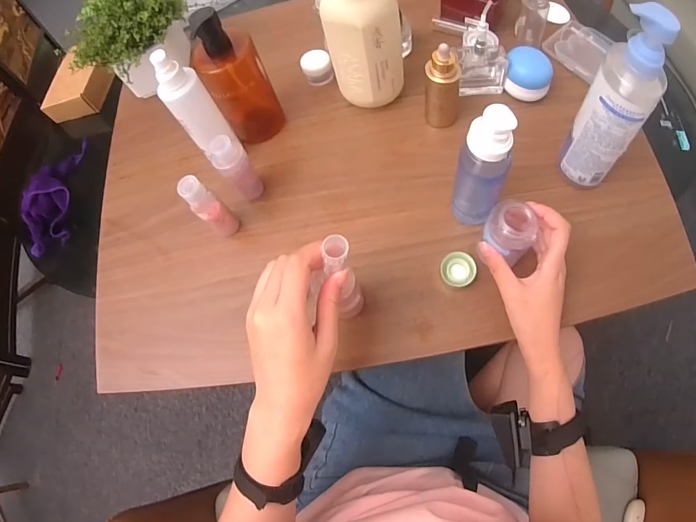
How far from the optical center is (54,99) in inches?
22.42

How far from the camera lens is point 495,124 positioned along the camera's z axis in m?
0.296

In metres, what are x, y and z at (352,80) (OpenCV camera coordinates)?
(0.006, -0.202, 0.448)

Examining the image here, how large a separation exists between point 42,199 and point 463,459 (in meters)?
0.721

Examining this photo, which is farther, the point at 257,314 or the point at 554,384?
the point at 554,384

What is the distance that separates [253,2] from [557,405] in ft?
2.591

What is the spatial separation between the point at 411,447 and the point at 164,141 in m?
0.544

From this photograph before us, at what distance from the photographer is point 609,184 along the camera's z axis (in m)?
0.429

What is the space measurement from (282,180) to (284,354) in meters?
0.264

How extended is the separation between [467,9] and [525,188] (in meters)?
0.297

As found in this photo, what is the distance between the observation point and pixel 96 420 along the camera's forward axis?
1085 millimetres

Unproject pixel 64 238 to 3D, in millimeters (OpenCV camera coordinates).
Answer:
(-425, -33, 537)

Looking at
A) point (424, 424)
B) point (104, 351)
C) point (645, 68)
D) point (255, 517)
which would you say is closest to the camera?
point (645, 68)

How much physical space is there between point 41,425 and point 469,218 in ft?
4.875

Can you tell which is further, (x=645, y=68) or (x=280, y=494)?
(x=280, y=494)

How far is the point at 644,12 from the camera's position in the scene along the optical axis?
21.7 cm

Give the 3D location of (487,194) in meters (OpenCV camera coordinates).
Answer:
(0.131, -0.062, 0.382)

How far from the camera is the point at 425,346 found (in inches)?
16.39

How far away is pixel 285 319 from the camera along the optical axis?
286 millimetres

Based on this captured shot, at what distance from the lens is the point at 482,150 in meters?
0.320

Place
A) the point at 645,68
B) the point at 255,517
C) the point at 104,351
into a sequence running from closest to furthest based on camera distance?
1. the point at 645,68
2. the point at 255,517
3. the point at 104,351

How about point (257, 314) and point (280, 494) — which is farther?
point (280, 494)

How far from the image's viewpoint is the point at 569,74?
0.479 meters
